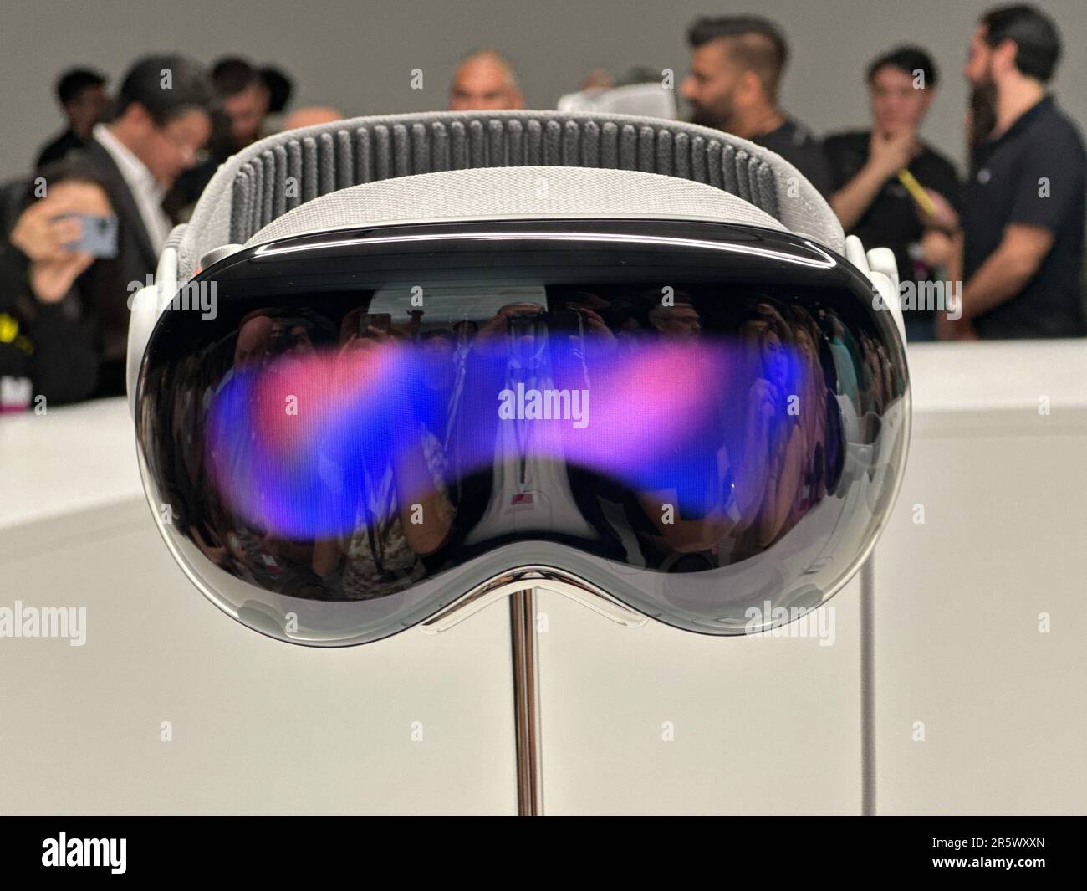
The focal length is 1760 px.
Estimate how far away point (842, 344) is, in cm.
38.9
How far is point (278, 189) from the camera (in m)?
0.53
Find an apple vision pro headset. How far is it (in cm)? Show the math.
Pixel: (514, 379)
Edge pixels: (129, 373), (905, 379)
Apparent size = √((905 − 129)² + (379 − 373)²) = 776 px
Physical size ≈ 17.2 cm
Depth = focal length × physical size / apparent size = 1760 × 17.2 / 776 = 39.0 cm
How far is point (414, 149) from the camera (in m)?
0.54
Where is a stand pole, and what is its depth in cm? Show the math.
Pixel: (528, 702)
Edge pixels: (521, 591), (532, 815)
Apparent size = √((532 − 521)² + (815 − 591)²) = 224 px
Physical size ≈ 6.5 cm
Depth = focal length × physical size / apparent size = 1760 × 6.5 / 224 = 51.1 cm
